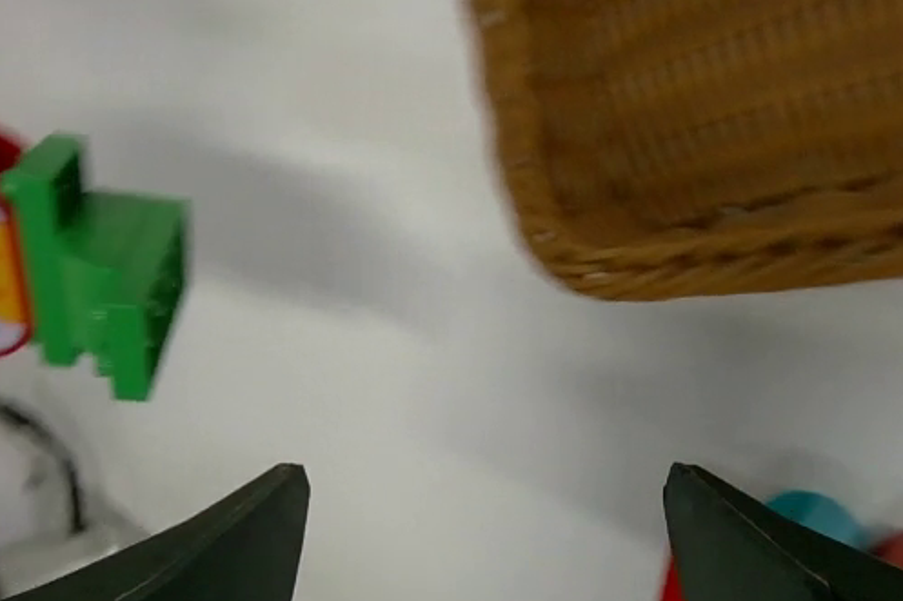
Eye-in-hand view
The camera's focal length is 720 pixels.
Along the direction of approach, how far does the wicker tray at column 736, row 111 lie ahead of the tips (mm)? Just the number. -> 131
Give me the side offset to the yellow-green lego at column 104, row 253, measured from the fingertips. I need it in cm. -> 10.6 to the left
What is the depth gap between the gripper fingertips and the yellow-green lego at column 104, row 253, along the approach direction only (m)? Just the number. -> 0.075
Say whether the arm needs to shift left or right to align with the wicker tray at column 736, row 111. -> right
